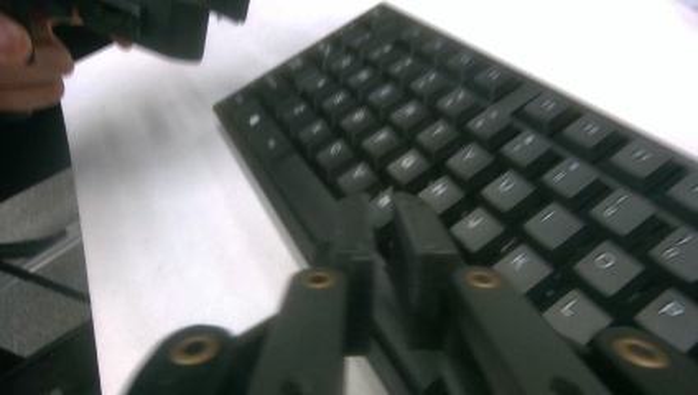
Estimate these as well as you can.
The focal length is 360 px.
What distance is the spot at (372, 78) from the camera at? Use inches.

7.2 in.

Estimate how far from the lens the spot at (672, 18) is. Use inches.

7.5 in.

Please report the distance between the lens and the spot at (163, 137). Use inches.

9.0 in.

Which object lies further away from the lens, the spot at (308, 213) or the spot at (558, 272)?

The spot at (308, 213).

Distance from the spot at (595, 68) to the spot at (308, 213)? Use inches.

6.4 in.

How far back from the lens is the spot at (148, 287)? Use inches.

6.5 in.

